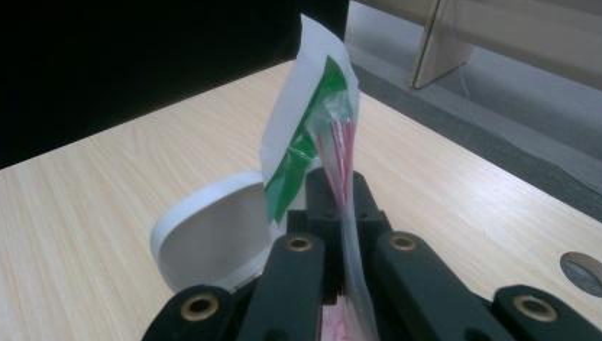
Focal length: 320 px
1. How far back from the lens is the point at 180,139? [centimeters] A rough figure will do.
45 cm
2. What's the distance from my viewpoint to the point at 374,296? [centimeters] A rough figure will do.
7 cm
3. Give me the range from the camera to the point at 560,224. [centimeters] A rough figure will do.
36 cm
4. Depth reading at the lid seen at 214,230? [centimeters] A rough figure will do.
16 cm
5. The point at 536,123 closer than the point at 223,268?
No
